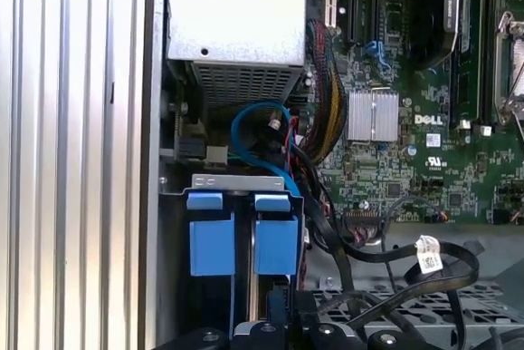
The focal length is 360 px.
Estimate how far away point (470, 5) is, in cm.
29.8
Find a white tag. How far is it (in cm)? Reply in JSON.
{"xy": [427, 245], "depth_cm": 21.1}
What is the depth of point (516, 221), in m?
0.323
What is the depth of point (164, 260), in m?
0.178
